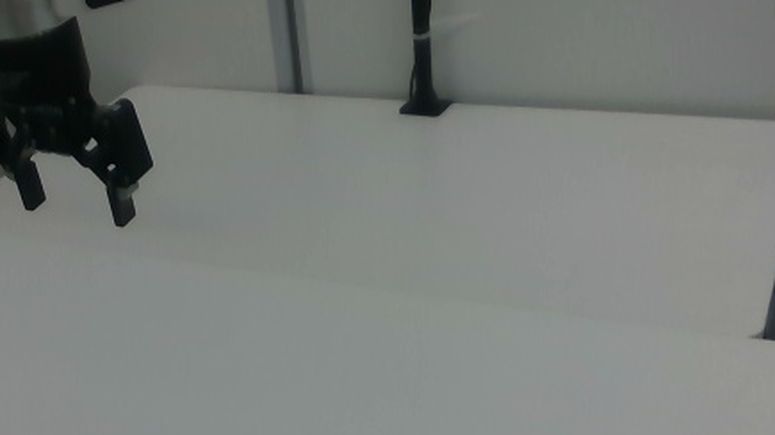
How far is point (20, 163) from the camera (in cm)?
87.7
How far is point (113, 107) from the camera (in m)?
0.804
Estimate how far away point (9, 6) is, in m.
0.742
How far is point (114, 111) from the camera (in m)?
0.801
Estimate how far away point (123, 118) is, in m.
0.809
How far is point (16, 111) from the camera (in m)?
0.839
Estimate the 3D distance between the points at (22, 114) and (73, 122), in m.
0.049
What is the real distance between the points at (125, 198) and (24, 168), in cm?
10.2
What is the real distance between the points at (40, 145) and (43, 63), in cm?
8.8
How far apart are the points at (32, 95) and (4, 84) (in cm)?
2.2
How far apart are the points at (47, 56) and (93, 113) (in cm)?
5.7
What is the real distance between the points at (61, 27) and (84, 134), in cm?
8.0
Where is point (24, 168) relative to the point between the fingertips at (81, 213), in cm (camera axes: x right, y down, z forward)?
-4.6, -3.6, -0.5
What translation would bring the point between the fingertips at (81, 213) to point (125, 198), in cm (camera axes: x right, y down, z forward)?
4.3, -0.6, -4.4
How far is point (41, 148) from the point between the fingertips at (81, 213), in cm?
6.7
